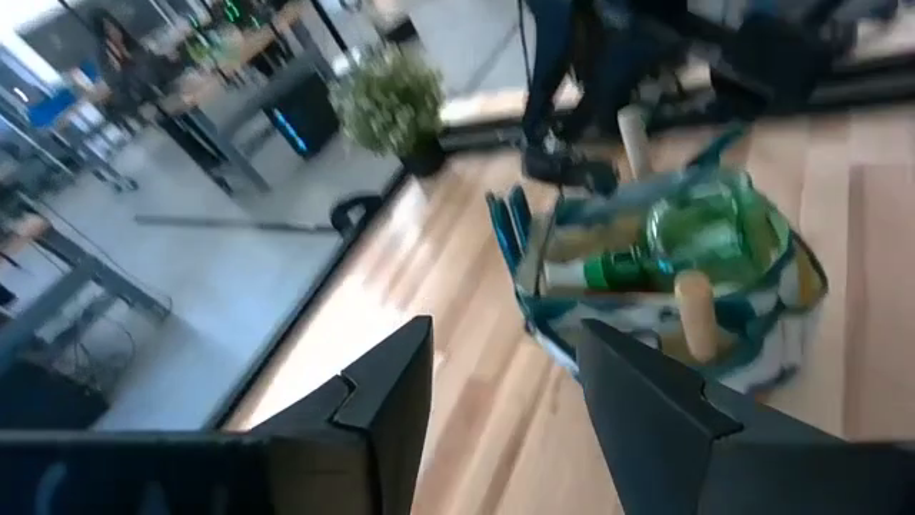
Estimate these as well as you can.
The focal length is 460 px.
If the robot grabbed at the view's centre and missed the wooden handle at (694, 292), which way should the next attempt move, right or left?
right
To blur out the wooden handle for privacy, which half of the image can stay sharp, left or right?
left
